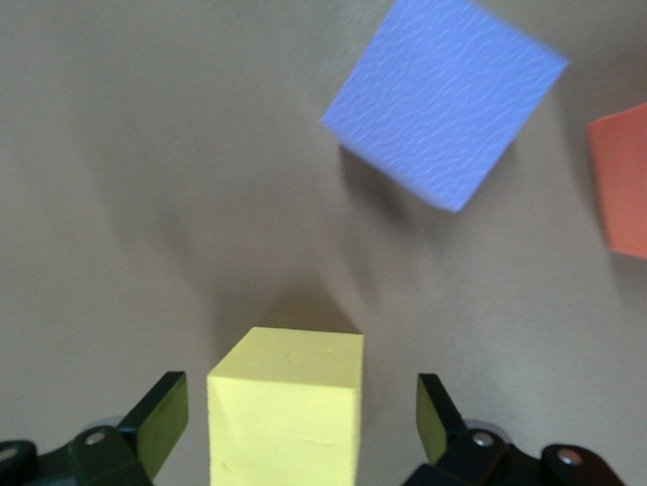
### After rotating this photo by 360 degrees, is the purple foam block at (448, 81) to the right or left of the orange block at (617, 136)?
Left.

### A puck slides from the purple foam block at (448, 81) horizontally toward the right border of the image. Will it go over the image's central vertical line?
No.

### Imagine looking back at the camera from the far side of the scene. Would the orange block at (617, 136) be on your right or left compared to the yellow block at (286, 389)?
Left.

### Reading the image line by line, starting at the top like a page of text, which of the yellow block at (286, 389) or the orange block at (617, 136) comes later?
The yellow block.

